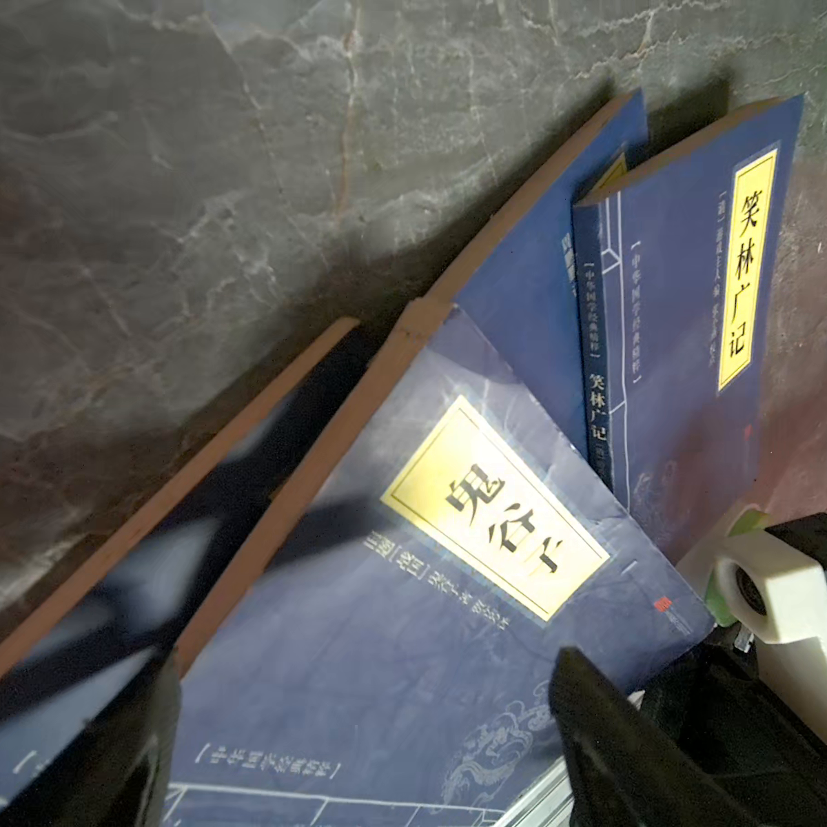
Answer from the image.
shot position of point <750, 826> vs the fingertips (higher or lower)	Lower
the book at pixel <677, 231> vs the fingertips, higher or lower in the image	Higher
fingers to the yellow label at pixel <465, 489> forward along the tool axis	36 millimeters
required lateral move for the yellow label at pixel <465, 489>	Right
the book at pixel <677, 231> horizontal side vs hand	Right
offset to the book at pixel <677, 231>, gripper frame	Right by 109 millimeters; up by 67 millimeters; forward by 110 millimeters
